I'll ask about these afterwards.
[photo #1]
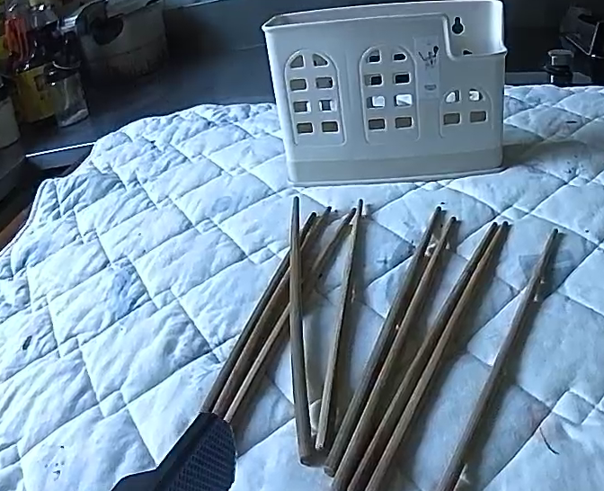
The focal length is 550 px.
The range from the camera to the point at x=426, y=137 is 448 millimeters.
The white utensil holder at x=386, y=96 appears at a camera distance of 434 millimeters.
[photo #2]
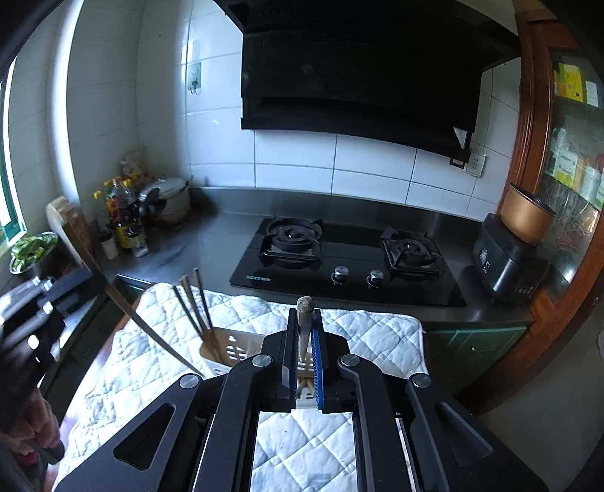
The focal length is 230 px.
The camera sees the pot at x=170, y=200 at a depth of 831 millimeters.
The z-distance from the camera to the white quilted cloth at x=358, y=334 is 507 millimeters.
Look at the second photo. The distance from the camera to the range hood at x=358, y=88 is 613 millimeters.
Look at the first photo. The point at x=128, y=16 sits 1042 millimeters from the camera.
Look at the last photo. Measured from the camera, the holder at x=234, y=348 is 359 millimeters away.
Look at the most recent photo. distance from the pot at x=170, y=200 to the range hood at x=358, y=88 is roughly 837 millimeters
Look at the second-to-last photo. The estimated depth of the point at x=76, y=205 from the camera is 564 millimeters.
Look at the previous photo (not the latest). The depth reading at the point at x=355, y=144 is 463 millimeters.
